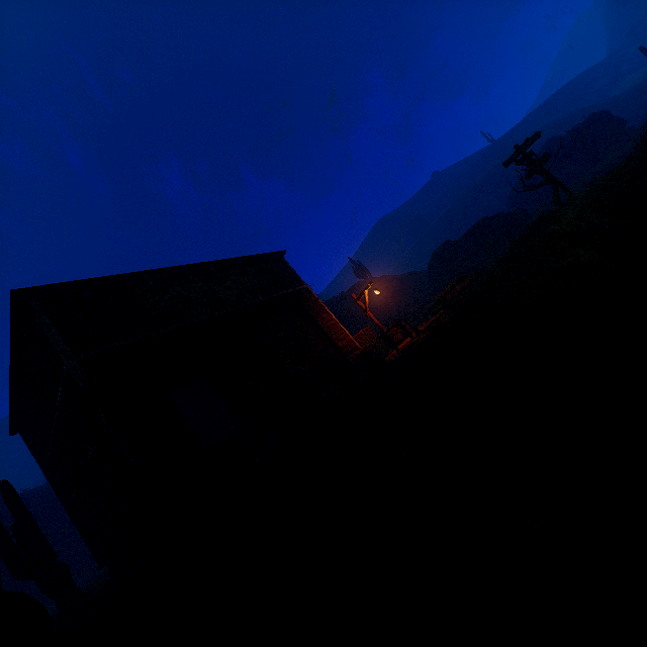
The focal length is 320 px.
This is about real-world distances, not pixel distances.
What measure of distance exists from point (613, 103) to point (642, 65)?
38.8 metres

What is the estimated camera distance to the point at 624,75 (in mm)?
72062

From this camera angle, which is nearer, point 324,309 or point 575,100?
point 324,309

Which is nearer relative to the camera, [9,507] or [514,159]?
[9,507]

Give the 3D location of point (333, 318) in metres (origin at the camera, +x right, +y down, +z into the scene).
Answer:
(0.45, -0.22, 15.31)

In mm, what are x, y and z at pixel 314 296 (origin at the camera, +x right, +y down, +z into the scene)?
(-414, -1289, 15570)

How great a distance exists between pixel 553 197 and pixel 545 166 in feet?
85.8

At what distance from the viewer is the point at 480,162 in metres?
75.8

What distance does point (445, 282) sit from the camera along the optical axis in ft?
95.0

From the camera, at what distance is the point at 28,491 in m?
31.7

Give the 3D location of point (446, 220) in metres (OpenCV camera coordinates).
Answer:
(23.29, -19.46, 61.34)

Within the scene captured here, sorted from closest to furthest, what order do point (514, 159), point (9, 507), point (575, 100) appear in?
point (9, 507), point (514, 159), point (575, 100)

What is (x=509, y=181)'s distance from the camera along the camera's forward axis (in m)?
53.4

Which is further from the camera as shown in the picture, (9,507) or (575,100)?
(575,100)

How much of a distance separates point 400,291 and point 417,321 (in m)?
12.5

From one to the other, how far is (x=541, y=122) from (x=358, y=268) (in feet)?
229

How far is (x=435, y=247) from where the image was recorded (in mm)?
62125

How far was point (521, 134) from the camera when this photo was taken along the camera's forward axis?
2926 inches

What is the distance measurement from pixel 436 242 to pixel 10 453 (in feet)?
340

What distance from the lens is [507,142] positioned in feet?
244

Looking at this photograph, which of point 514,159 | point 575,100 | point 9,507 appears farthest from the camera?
point 575,100

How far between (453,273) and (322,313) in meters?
17.3

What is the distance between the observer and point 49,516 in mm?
28031
